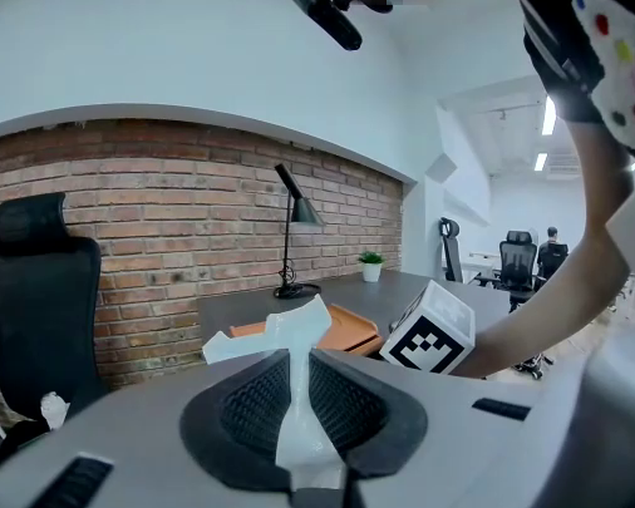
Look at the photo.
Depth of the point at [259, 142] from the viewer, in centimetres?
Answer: approx. 74.9 cm
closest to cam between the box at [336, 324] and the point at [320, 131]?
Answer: the box at [336, 324]
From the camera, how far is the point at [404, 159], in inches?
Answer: approx. 48.5 in
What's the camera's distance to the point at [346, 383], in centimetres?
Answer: approx. 7.8 cm
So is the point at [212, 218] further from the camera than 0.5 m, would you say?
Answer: yes
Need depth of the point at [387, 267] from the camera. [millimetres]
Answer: approx. 1421 mm
